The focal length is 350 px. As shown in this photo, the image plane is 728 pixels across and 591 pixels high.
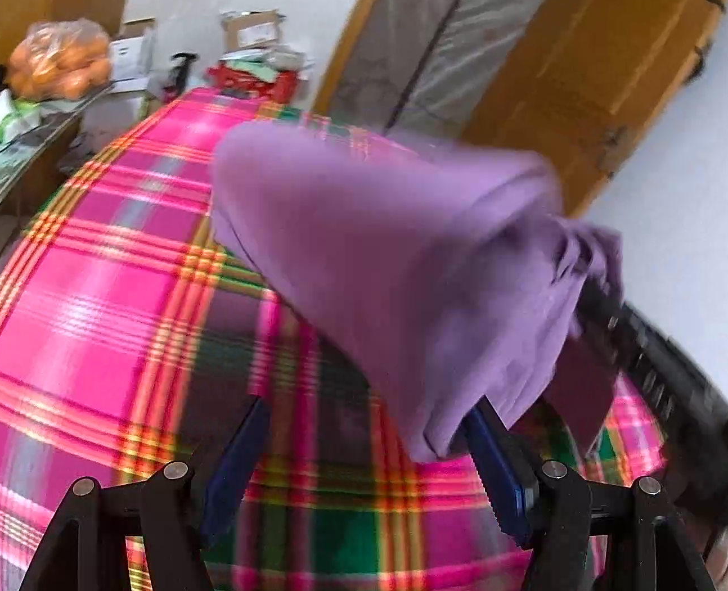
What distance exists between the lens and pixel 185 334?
194 millimetres

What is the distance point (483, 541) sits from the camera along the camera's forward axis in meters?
0.174

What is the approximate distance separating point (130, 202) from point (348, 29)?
1.320 metres

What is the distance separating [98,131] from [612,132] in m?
1.767

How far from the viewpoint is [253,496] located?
15.1 centimetres

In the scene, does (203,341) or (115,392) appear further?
(203,341)

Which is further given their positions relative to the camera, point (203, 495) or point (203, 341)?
point (203, 341)

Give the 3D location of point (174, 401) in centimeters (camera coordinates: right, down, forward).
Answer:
(-10.5, 5.8, 16.5)

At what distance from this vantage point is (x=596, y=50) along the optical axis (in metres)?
0.839

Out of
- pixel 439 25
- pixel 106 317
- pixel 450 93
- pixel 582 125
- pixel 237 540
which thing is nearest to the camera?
pixel 237 540

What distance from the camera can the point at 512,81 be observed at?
136.9 cm

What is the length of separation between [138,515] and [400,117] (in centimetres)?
197.6

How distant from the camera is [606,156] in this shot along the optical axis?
82.1cm

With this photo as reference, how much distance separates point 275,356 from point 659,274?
1.199m

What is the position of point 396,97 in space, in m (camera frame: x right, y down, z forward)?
(0.169, -1.049, 1.624)

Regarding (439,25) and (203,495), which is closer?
(203,495)

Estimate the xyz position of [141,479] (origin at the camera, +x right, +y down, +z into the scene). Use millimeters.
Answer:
(-113, 91, 131)

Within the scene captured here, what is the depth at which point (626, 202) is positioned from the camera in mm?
980

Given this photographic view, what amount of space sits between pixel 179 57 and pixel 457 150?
1499 millimetres

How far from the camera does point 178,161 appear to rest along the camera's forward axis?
0.970 ft

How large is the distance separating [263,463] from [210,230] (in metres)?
0.180

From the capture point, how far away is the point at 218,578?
0.114 m

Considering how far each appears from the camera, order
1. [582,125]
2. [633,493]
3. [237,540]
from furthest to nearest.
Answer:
[582,125], [237,540], [633,493]
